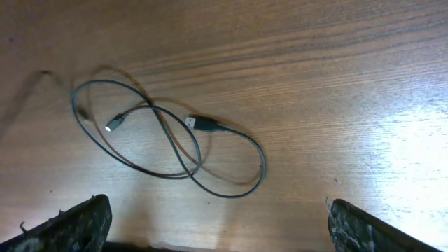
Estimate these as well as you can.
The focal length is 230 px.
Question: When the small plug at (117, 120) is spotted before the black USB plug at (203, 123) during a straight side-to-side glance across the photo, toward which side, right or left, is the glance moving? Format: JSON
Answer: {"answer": "right"}

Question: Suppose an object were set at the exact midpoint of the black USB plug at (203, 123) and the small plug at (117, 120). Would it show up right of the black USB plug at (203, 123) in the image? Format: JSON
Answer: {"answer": "no"}

